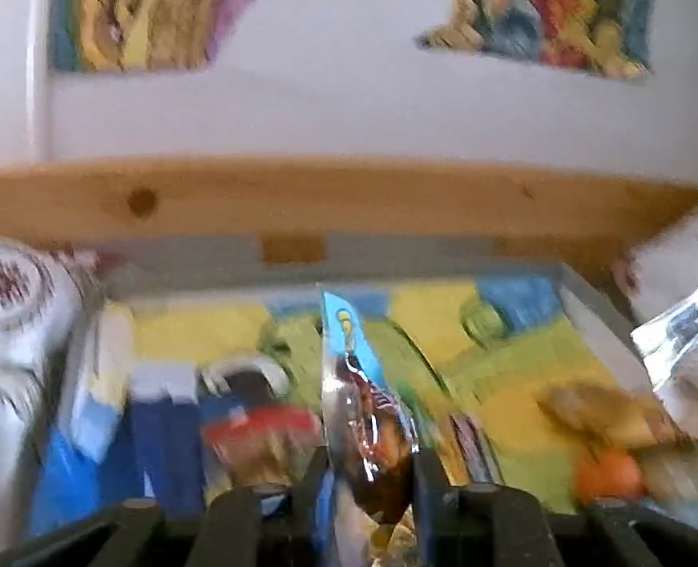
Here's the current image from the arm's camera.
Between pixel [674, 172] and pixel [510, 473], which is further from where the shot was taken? pixel [674, 172]
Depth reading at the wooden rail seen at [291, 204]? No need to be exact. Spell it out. sixteen inches
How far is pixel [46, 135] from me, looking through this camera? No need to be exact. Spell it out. sixteen inches
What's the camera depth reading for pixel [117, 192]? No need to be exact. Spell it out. fifteen inches
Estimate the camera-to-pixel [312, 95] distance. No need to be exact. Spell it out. eighteen inches
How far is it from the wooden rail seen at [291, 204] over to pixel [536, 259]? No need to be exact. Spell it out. eight inches
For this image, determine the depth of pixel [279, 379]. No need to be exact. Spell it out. fourteen inches
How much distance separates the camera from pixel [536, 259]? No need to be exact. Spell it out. eighteen inches
